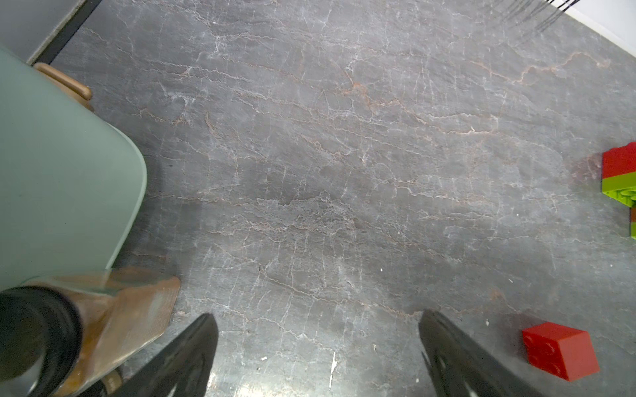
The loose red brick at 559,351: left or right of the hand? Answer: Right
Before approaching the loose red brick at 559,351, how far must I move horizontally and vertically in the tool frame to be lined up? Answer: 0.22 meters right, 0.12 meters down
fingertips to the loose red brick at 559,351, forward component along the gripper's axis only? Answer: 0.06 meters
